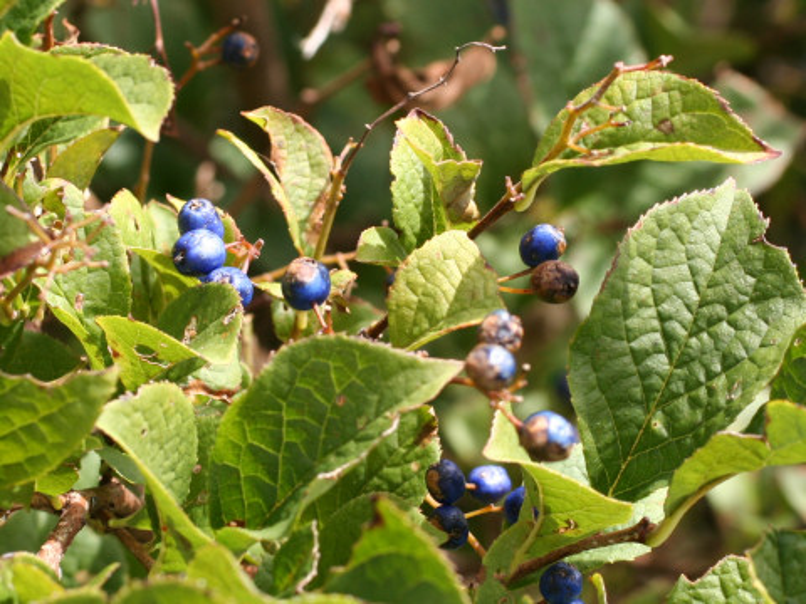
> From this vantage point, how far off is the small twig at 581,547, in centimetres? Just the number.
21.5
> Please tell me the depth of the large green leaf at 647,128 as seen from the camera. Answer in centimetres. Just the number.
21.9
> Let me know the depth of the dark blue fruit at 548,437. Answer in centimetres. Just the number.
20.2
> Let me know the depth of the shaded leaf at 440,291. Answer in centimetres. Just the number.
21.4
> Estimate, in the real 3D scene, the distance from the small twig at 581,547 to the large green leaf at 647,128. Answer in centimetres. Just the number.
5.9
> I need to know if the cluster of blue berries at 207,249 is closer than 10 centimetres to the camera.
No.
